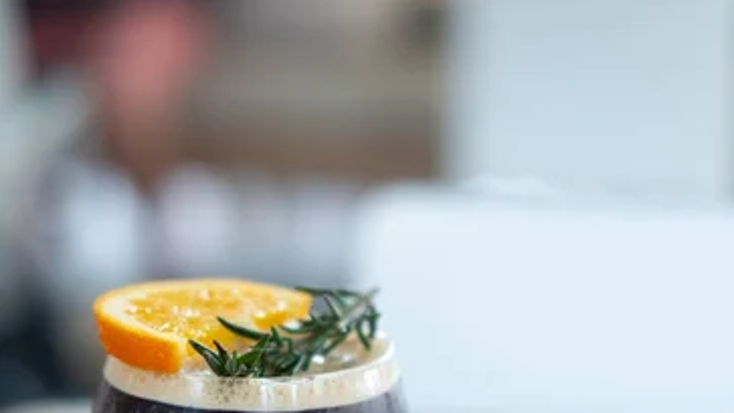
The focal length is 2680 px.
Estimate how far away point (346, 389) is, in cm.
65.8
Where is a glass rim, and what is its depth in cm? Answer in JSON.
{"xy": [261, 387], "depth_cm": 64.5}
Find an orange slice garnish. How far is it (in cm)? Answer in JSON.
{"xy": [187, 316], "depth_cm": 67.5}
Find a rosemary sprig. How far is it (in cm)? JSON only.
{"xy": [298, 337], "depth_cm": 68.4}
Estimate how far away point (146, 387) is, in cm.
65.4
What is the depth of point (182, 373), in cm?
65.0
